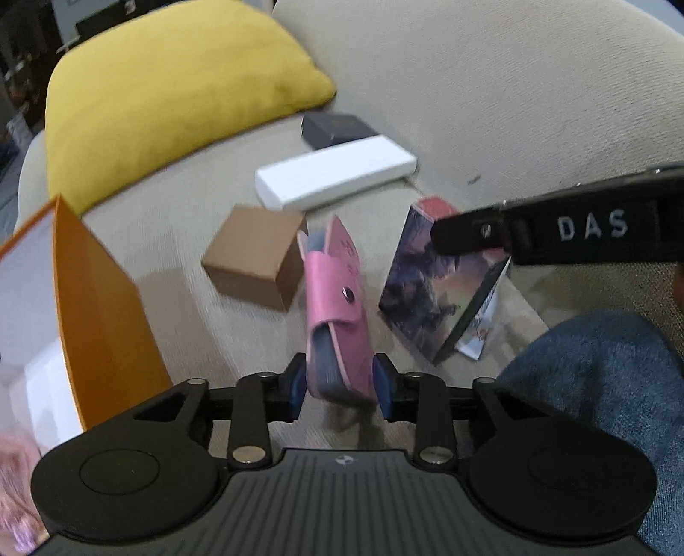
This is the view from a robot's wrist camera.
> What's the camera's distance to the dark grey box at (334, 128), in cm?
29.9 centimetres.
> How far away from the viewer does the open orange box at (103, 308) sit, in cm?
14.5 centimetres.
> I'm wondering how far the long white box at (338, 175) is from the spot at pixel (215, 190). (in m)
0.130 metres.
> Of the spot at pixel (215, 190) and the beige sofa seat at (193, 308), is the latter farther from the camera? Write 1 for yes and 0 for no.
0
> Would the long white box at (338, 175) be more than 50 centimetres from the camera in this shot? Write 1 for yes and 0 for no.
0
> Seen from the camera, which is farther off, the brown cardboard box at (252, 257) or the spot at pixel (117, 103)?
The spot at pixel (117, 103).
